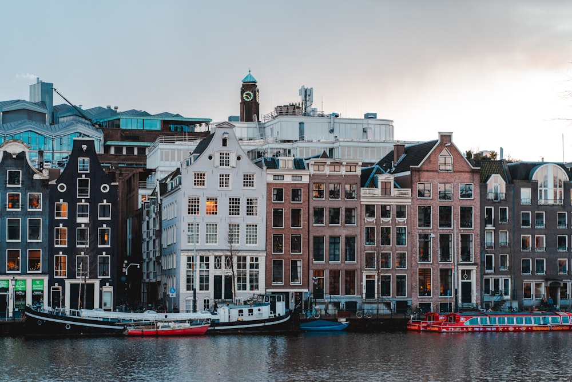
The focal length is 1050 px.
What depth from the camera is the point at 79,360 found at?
78.3m

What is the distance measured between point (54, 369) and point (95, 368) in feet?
9.28

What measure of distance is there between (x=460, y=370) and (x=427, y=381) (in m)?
5.88

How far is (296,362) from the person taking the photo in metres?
78.2

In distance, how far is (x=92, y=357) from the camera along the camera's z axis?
79.9 metres

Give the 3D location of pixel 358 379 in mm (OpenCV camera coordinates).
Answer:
(4835, 12515, 69875)

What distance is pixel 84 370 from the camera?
72938 mm

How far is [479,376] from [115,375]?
24668 mm

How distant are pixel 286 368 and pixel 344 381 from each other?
709cm

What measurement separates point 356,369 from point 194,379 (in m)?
12.2

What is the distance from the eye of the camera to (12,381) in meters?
67.9

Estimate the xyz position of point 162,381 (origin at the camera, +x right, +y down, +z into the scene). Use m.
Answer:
(-8.05, 12.38, 68.50)

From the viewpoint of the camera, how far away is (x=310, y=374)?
71750 millimetres

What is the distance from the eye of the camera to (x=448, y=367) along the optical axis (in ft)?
249

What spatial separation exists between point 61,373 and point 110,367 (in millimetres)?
3922

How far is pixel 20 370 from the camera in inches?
2854

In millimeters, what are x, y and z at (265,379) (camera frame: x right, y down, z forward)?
(-1387, 12499, 70000)

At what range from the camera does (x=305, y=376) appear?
70938 mm
